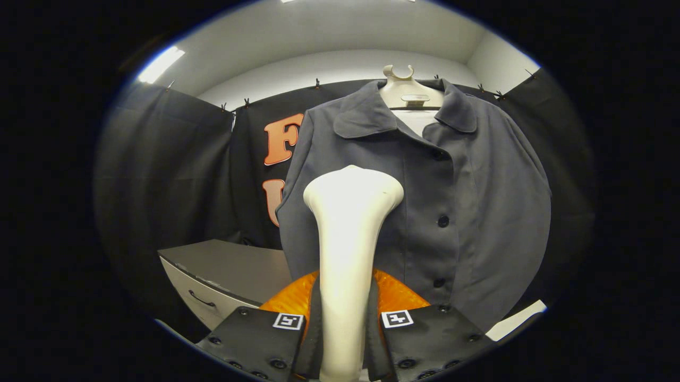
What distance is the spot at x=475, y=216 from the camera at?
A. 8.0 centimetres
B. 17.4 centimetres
B
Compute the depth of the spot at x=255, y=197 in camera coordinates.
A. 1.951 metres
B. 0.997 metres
B
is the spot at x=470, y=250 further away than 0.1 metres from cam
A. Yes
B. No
A
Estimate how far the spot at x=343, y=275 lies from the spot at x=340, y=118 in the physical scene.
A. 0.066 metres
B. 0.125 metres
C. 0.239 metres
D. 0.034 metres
C
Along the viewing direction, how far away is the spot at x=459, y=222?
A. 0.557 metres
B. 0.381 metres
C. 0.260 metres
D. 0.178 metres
D
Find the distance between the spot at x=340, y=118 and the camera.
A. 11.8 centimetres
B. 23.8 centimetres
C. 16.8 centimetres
B
